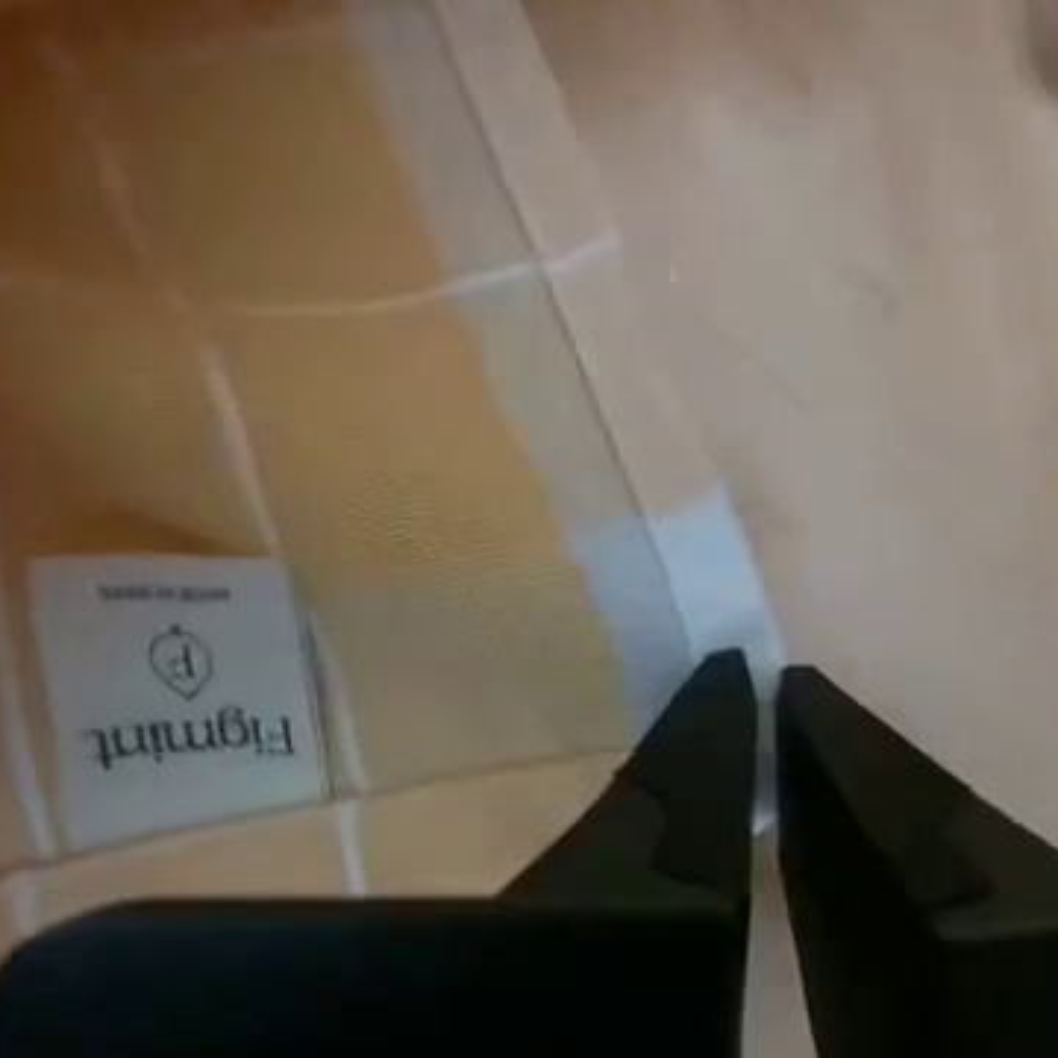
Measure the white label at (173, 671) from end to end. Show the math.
Real size ≈ 2.9 cm
Edge pixels: (156, 556), (197, 824)
Apparent size = sqrt((197 - 156)^2 + (824 - 556)^2) = 271 px
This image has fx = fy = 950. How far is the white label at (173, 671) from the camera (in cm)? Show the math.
Distance = focal length * real size / apparent size = 950 * 2.9 / 271 = 10.2 cm
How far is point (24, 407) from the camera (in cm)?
10.4
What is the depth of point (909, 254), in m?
0.11
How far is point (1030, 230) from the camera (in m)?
0.12
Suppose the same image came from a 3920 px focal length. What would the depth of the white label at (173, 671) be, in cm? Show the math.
Distance = focal length * real size / apparent size = 3920 * 2.9 / 271 = 41.9 cm
